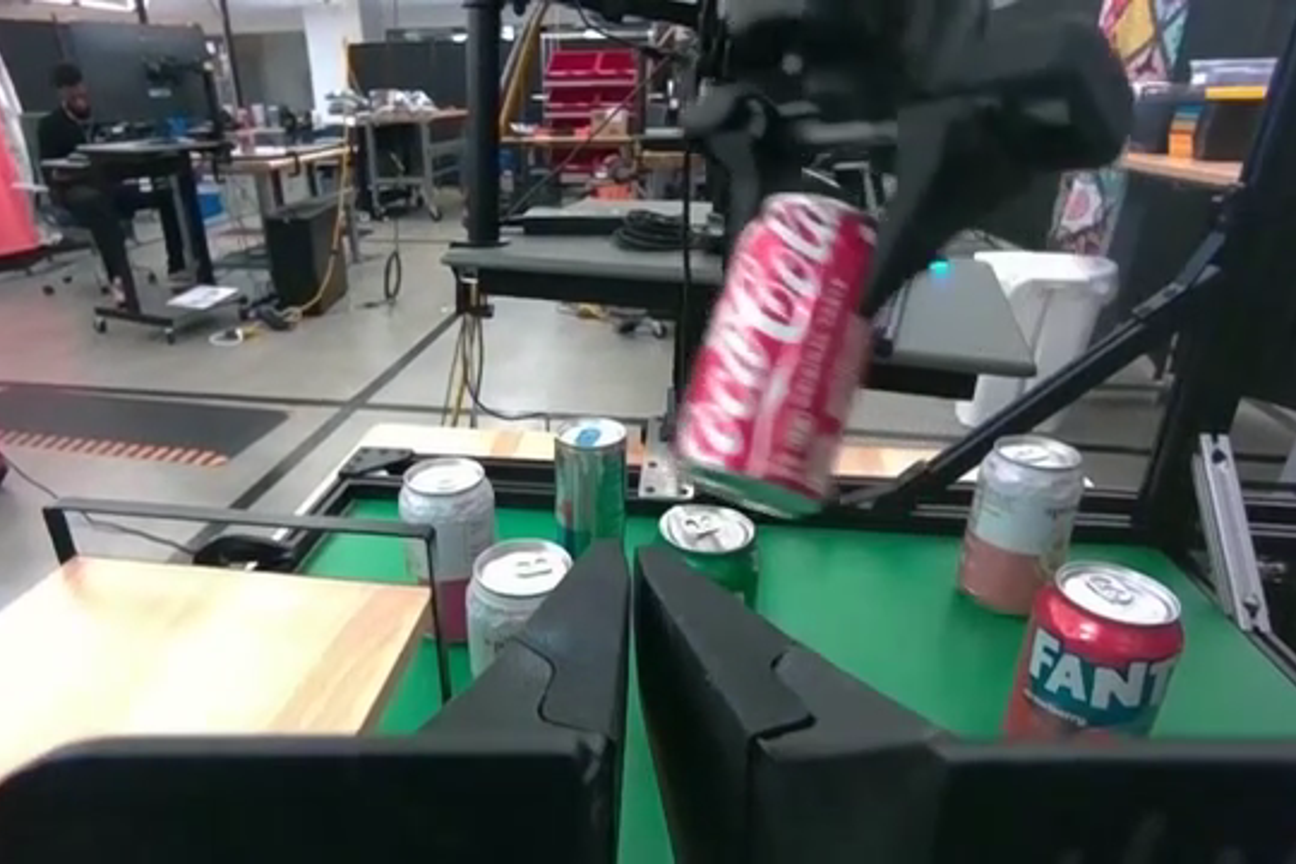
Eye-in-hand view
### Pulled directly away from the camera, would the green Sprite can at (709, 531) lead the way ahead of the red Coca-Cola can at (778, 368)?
yes

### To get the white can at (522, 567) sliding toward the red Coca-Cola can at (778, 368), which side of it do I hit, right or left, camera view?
left

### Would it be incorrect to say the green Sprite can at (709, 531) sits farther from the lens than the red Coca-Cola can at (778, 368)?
no

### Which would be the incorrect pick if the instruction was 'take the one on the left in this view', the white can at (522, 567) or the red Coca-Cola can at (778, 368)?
the red Coca-Cola can

